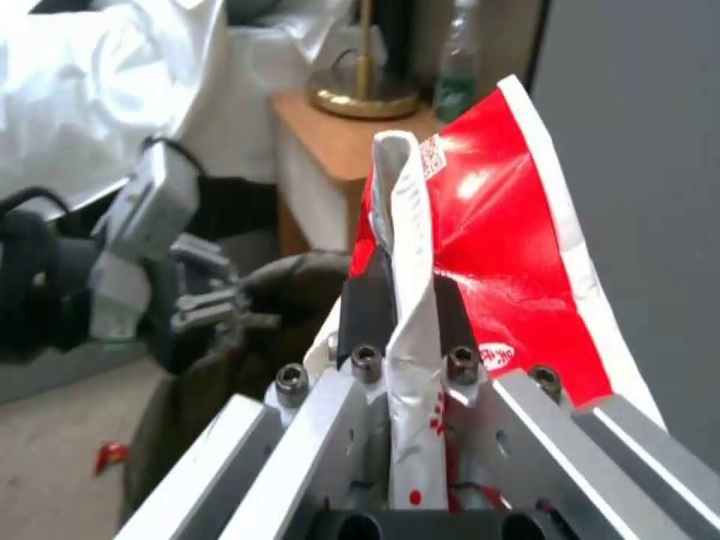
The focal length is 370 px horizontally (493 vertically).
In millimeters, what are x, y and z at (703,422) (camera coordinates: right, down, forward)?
(395, 132, 418)

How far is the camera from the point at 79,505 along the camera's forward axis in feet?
2.176

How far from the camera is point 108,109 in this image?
0.586m

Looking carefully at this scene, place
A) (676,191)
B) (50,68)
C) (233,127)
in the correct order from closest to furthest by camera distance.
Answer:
(676,191)
(50,68)
(233,127)

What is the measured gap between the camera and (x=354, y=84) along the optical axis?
698mm

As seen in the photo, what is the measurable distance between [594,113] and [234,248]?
787 millimetres

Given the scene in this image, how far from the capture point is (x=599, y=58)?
434 mm

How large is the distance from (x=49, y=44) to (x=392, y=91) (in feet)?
1.862

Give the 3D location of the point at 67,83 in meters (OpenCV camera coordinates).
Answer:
(-0.465, -0.222, 0.578)

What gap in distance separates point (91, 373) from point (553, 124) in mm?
975

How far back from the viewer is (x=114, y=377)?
84.7cm

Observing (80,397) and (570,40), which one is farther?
(80,397)

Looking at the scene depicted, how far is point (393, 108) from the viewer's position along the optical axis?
66.2 cm

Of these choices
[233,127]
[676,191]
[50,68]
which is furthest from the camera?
[233,127]

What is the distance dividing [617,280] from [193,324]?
50.3 cm

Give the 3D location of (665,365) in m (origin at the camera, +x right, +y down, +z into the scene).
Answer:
(0.372, 0.087, 0.442)

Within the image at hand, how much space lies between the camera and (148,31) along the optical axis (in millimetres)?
648

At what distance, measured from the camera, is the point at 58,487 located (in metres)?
0.683

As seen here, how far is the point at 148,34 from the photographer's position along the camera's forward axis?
649mm

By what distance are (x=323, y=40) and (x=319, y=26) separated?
2.2cm

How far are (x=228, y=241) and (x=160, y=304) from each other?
64.4cm

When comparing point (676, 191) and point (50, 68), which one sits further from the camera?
point (50, 68)

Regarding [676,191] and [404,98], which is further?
[404,98]
